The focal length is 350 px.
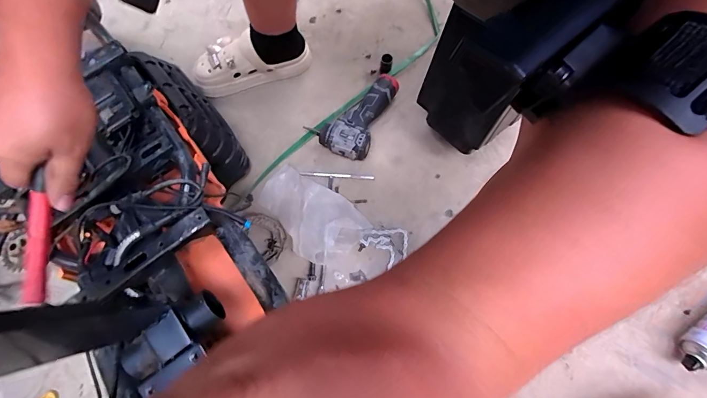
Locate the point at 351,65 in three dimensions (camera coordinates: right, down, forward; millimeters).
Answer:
(-6, -322, 857)

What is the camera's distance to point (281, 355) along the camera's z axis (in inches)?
2.85

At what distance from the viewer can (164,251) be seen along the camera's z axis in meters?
0.400

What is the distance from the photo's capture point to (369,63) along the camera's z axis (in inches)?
33.63

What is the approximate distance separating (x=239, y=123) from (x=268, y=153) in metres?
0.107

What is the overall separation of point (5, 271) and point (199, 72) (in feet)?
1.800

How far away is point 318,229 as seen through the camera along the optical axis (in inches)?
27.14

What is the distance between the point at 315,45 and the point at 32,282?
0.738 meters

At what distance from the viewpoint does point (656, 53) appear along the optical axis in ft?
0.360

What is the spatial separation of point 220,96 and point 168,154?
40.2 centimetres

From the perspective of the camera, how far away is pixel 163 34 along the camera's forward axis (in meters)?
0.915

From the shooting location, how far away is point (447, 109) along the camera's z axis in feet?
2.140

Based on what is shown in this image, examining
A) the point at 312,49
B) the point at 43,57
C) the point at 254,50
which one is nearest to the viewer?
the point at 43,57

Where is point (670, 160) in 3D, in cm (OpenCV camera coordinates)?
(9.6, -1.2, 10.7)

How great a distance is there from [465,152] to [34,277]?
648 millimetres

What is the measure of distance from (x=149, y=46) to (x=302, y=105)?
43.7cm

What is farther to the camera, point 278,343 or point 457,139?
point 457,139

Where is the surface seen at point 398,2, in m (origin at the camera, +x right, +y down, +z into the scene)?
(0.118, -0.510, 0.919)

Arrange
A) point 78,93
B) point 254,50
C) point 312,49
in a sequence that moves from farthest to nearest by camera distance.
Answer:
1. point 312,49
2. point 254,50
3. point 78,93

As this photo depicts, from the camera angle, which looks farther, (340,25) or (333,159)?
(340,25)

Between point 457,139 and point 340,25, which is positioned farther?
point 340,25

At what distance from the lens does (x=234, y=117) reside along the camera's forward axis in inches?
31.54

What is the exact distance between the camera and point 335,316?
0.085 meters
